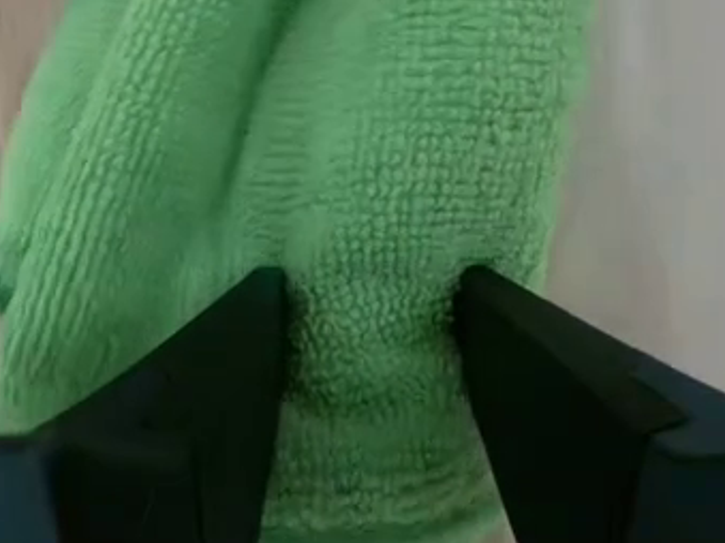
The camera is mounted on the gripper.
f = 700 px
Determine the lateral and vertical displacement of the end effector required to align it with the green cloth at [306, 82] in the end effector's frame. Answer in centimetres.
left 0.9 cm and up 3.2 cm

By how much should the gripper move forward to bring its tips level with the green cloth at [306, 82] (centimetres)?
about 1.4 cm

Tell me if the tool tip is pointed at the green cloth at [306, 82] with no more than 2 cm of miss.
no

